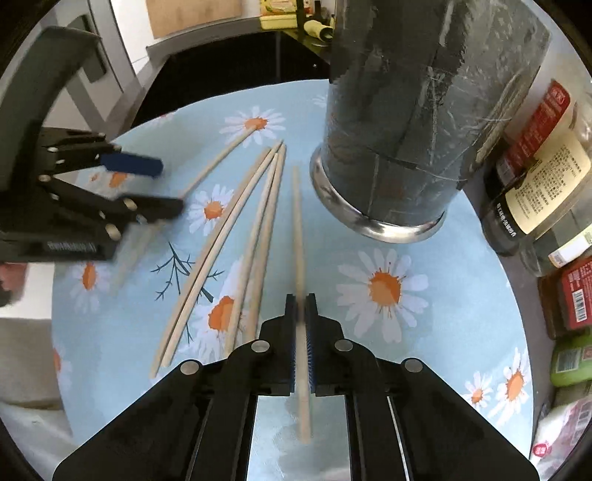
[request] I'd like to know the distance between the dark holder near (417,111) and the daisy cloth near (370,259). A rough figure will do.
[reply] about 96 mm
[request] I'd like to know the distance between the spot at (421,150) and the spot at (229,104). A rough figure will do.
[reply] about 218 mm
[request] I'd like to know the distance between the spot at (183,174) and the spot at (273,64). A rough figure will do.
[reply] about 564 mm
